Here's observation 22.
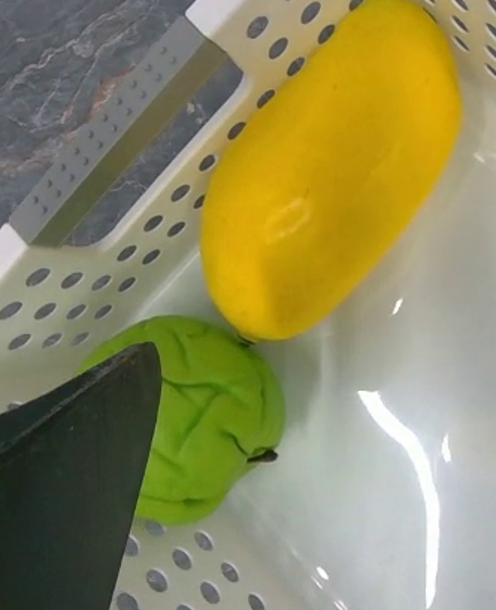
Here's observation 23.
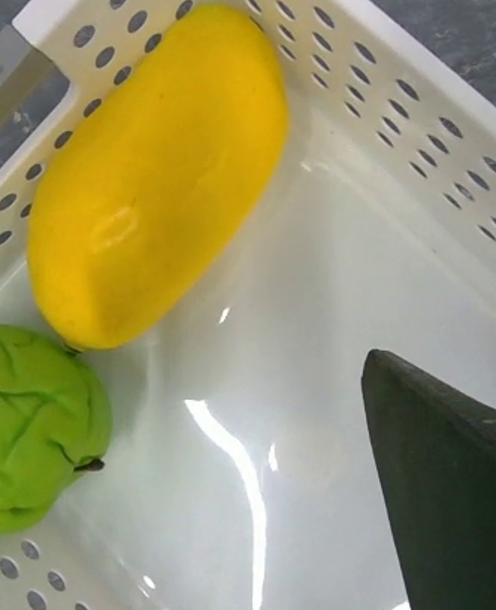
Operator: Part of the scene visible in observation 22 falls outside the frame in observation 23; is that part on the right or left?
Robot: left
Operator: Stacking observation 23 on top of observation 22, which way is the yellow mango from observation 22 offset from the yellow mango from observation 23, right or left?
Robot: right
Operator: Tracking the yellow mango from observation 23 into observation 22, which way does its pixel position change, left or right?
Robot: right
